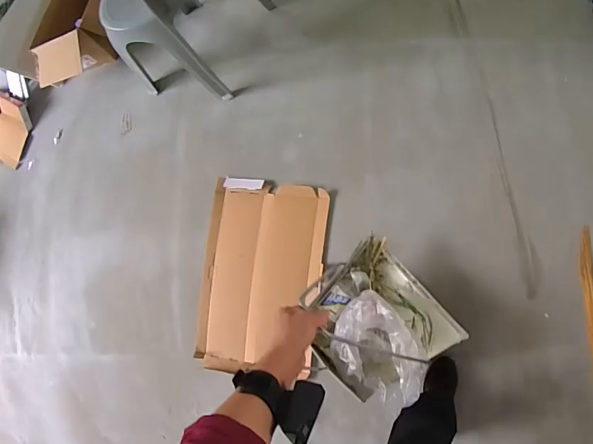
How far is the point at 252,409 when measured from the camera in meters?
0.432

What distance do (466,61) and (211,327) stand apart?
115.5cm

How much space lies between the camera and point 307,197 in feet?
4.257

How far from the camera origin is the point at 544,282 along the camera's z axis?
1.060 m

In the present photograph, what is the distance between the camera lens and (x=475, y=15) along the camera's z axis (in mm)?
1280

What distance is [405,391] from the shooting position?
873 mm

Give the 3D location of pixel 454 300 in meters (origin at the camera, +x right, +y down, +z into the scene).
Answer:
(0.434, 0.218, 1.143)

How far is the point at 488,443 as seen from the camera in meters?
1.009

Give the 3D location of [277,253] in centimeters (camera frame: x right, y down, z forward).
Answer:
(-5.8, 9.3, 131.0)

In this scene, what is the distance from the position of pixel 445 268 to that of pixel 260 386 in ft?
2.807

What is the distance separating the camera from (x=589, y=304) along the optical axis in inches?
28.07

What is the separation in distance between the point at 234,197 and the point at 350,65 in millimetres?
555

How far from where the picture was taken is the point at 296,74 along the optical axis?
1408 millimetres

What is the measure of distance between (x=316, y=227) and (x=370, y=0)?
0.816 metres

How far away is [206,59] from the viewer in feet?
4.975

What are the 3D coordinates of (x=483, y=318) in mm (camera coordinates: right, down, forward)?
(503, 264, 1101)
